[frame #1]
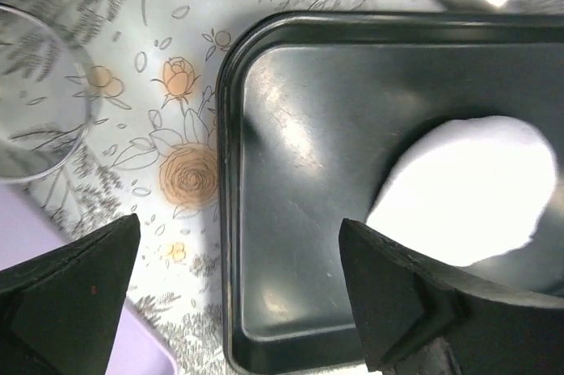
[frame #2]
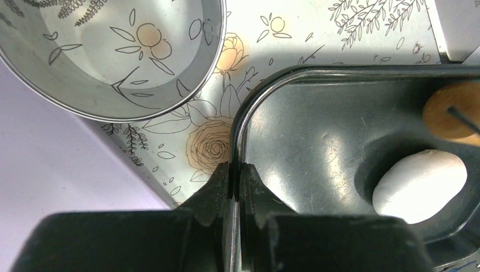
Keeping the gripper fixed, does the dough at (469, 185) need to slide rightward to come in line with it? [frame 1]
no

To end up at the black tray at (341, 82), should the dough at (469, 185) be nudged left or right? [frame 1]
left

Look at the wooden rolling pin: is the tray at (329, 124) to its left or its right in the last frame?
left

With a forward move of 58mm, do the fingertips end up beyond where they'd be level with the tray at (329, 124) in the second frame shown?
yes

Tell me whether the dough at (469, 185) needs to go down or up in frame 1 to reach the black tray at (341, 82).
up

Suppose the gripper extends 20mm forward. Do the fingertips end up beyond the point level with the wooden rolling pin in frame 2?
no

